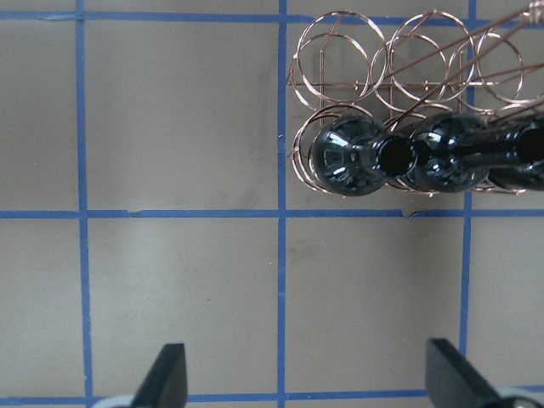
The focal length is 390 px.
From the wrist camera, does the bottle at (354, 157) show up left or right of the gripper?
right
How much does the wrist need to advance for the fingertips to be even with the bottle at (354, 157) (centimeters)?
roughly 15 cm
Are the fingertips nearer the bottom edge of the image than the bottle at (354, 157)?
yes
